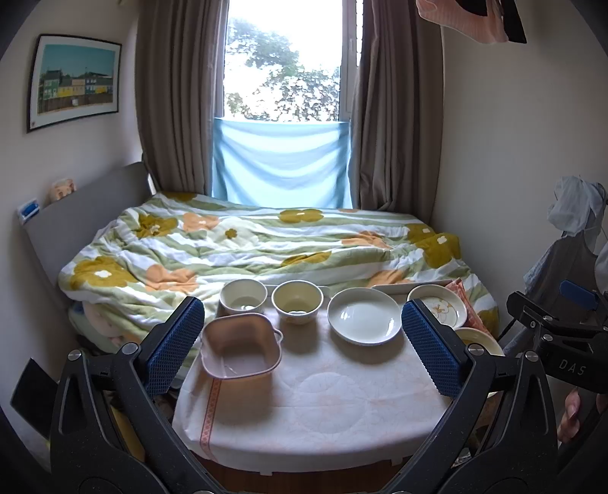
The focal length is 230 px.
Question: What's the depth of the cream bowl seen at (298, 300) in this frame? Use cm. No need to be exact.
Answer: 55 centimetres

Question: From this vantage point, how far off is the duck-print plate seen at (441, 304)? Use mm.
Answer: 545 millimetres

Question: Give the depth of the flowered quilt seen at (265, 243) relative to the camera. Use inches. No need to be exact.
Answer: 46 inches

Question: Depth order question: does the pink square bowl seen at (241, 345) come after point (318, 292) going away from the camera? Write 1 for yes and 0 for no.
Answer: 0

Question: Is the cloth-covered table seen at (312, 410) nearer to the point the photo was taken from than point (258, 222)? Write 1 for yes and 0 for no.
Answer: 1

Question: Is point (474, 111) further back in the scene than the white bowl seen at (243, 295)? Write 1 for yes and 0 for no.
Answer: 1

